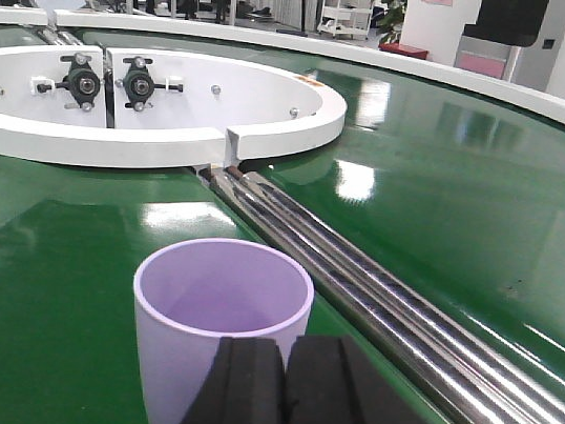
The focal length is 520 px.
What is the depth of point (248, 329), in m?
0.275
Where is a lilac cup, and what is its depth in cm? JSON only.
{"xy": [204, 289], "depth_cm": 26.8}
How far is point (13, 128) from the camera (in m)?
0.563
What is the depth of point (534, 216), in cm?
61.4
